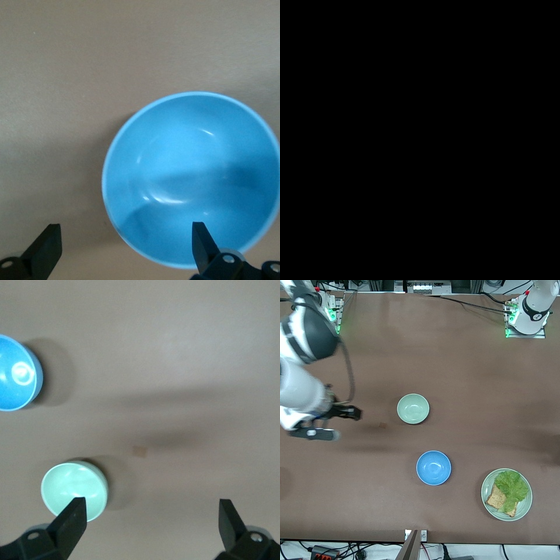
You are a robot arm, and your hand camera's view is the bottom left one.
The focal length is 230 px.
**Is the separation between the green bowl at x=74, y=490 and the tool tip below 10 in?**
No.

